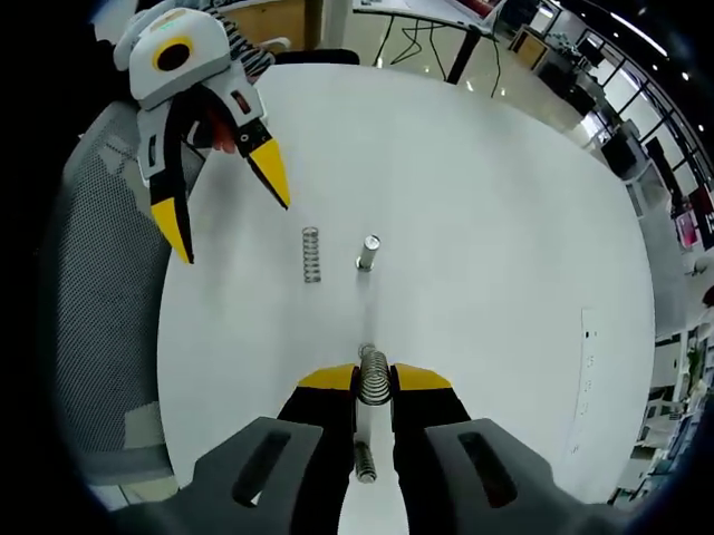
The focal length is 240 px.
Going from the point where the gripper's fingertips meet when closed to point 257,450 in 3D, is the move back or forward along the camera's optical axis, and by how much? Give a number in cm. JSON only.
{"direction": "back", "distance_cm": 8.4}

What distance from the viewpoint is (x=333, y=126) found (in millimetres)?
276

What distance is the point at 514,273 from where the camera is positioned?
24.4 centimetres

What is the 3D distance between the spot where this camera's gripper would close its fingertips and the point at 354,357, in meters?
0.077

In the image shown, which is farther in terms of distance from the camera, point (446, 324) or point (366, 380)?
point (446, 324)

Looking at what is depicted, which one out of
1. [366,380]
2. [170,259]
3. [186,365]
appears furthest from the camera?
[170,259]

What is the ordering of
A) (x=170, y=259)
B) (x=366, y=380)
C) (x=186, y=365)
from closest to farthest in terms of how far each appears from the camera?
(x=366, y=380), (x=186, y=365), (x=170, y=259)

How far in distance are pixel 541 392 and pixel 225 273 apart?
390 millimetres

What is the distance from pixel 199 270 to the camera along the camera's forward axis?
20.1cm

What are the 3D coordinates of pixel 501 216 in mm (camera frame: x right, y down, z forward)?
(174, -61, 266)

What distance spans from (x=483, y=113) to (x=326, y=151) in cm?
31.6

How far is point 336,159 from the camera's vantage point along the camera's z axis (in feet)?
0.849

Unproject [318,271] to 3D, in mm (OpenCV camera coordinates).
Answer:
(-44, 7, 216)

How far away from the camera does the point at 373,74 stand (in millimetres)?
332

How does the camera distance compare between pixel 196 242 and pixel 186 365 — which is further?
pixel 196 242

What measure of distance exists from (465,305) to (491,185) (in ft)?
0.574

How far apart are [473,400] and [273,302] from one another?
0.221 metres

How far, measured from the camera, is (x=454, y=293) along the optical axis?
8.95 inches

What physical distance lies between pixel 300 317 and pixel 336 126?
0.798 feet

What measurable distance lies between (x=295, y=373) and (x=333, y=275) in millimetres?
97

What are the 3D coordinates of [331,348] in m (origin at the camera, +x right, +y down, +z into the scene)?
(-0.031, 0.075, 0.198)

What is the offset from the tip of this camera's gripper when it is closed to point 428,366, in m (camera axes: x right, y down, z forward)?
(0.055, 0.035, 0.077)

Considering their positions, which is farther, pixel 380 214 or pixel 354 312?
pixel 380 214

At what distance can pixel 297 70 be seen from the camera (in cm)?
31.8

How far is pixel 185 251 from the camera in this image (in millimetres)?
124

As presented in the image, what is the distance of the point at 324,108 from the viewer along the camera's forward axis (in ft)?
0.939

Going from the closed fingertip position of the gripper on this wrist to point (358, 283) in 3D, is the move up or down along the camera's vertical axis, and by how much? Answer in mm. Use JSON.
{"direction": "up", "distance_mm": 43}
